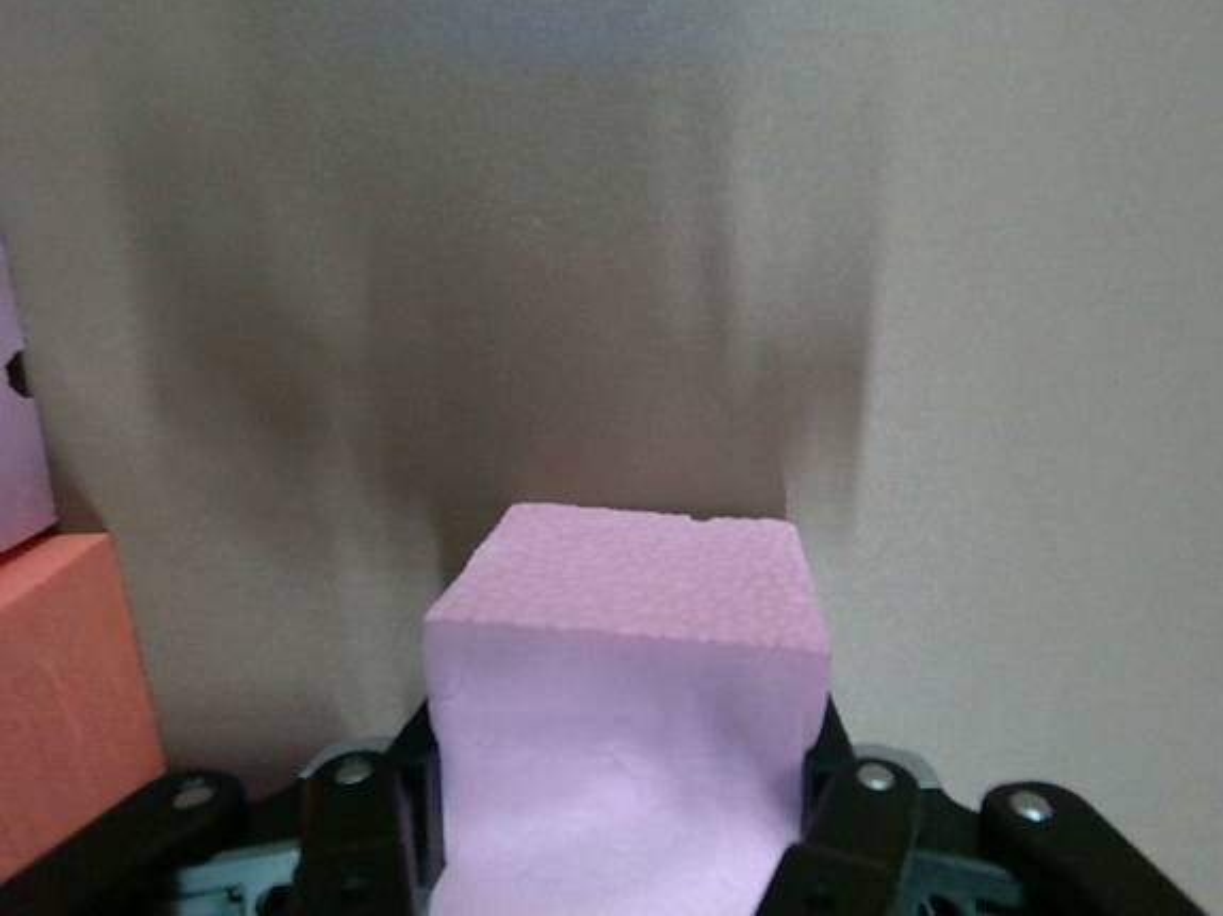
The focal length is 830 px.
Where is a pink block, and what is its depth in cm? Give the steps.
Pixel: (627, 661)
Edges: (431, 710), (823, 710)
Span in the image = 823 - 431 = 392 px
Physical span ≈ 5.9 cm
Distance from the camera = focal length · physical span / span in the image = 830 · 5.9 / 392 = 12.5 cm
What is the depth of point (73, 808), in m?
0.157
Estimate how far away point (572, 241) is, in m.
0.161
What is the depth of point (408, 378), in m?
0.167
